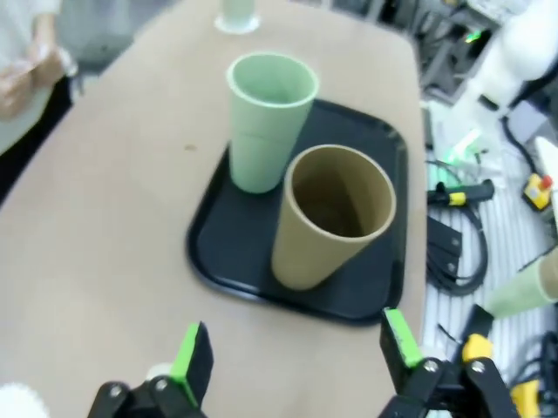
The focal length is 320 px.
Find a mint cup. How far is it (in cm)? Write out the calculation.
Pixel: (274, 87)
Opposite edges: (230, 123), (304, 121)
Apparent size = sqrt((304 - 230)^2 + (123 - 121)^2) = 74 px
Actual size ≈ 7.4 cm
Depth = focal length * actual size / apparent size = 320 * 7.4 / 74 = 32.0 cm
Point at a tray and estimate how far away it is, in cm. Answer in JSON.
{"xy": [231, 232], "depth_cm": 37.1}
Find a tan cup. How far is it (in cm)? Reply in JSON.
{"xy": [337, 206], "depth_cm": 31.5}
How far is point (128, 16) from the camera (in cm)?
208.6
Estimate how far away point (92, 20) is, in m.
2.01
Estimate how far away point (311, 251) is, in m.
0.24
